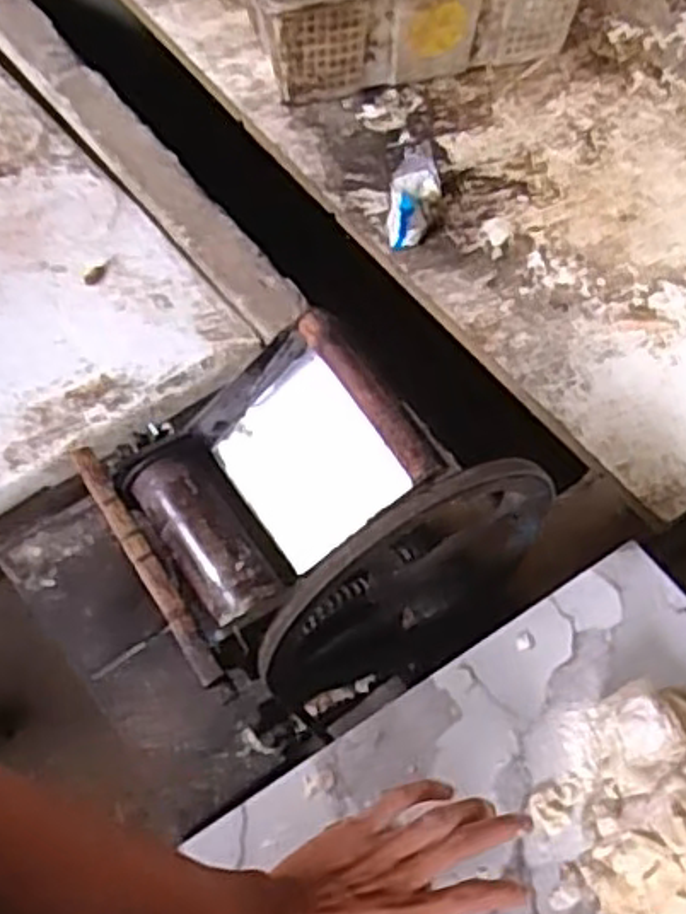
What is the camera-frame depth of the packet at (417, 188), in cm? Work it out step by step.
Edges: (422, 140), (410, 249)
Real size across the line of sight ≈ 13.3 cm
Size in the image = sqrt((422 - 410)^2 + (249 - 140)^2) = 110 px
Focal length ≈ 950 px
Depth = focal length * real size / size in the image = 950 * 13.3 / 110 = 114.9 cm
